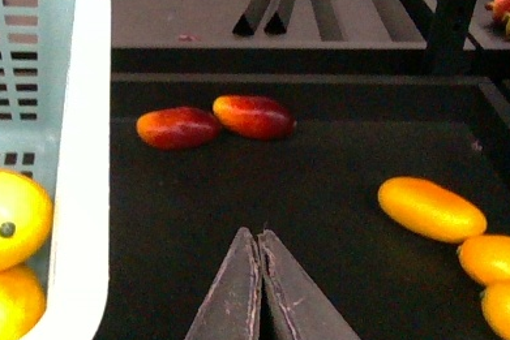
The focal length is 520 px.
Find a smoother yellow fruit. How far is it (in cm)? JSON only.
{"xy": [428, 210], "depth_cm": 59.7}
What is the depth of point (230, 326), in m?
0.07
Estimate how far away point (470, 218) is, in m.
0.58
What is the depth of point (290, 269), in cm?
8.6
